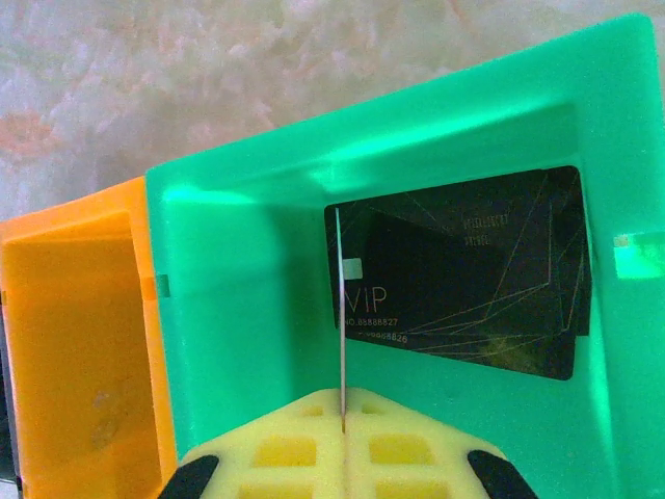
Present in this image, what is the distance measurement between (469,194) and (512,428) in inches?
3.23

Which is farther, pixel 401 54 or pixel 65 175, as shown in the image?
pixel 65 175

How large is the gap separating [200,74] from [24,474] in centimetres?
21.2

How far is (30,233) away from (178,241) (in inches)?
3.94

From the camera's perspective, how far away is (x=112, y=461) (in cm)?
20.9

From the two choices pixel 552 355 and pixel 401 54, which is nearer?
pixel 552 355

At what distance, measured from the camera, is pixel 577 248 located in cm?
12.3

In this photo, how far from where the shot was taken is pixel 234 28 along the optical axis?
0.202m

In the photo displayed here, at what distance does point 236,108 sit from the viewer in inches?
8.09

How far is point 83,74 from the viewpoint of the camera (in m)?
0.282

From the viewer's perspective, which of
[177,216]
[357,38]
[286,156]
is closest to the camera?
[286,156]

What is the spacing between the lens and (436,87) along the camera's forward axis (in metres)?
0.072

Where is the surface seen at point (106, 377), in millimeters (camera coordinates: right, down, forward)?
(-120, 67, 211)

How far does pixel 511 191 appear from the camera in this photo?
0.132 meters

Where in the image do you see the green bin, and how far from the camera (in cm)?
(239,292), 13.1 cm

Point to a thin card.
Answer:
(340,312)

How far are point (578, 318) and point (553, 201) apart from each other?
3.7 cm

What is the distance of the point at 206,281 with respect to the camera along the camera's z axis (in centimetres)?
12.2

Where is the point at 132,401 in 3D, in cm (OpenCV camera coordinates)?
(-11.1, 8.3, 22.0)
